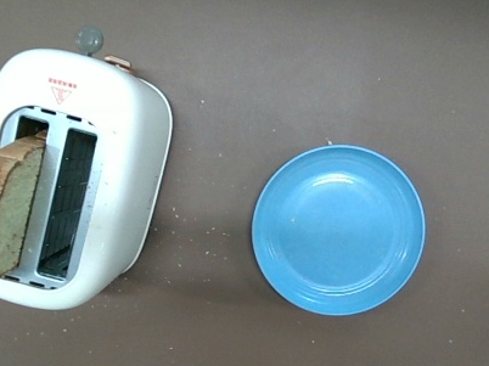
Operator: Going by the image alone, is the white toaster on the right or the left of the bread slice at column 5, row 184?
Robot: right
Operator: If the white toaster is your reference, is the blue plate at column 338, row 217 up or down in this image?
Robot: down
Operator: When the bread slice is moved over to the blue plate at column 338, row 217, does it end up farther from the camera or closer to it?
Robot: farther
Operator: To bring the white toaster to the blue plate at column 338, row 217, should the robot move it toward the left or the right side of the image?
Robot: right
